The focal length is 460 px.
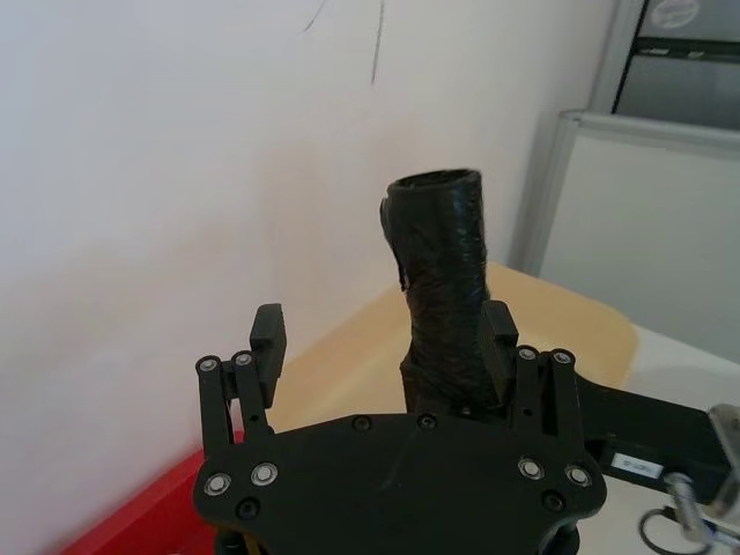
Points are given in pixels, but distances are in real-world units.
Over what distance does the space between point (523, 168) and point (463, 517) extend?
0.773 meters

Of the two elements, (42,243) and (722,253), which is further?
(722,253)

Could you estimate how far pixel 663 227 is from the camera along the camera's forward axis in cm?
76.7

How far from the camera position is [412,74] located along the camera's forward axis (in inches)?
17.59

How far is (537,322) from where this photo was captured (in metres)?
0.583

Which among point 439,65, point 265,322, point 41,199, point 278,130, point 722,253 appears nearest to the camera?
point 265,322

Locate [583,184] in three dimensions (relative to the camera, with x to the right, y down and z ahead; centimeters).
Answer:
(38.2, -16.9, 80.7)

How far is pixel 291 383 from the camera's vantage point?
17.46 inches

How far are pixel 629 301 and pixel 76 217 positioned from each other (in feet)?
2.882

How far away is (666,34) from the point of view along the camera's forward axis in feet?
2.754

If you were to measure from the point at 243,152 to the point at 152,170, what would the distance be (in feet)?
0.232

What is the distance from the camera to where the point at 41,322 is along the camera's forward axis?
0.239m

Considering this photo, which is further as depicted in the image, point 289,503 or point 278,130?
point 278,130

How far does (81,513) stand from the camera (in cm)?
29.5

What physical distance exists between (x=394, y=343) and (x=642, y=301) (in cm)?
52.1

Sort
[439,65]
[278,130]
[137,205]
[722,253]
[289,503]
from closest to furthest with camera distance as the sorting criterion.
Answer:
1. [289,503]
2. [137,205]
3. [278,130]
4. [439,65]
5. [722,253]

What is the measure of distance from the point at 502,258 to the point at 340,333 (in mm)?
463

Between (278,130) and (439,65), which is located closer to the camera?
(278,130)

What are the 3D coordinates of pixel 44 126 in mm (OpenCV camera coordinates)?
(-154, -72, 213)

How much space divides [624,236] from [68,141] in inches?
32.95

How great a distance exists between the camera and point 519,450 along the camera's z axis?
4.35 inches

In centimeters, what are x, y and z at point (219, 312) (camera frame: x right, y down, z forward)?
(-11.5, 2.6, 34.8)

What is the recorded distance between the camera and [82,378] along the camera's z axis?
0.268m
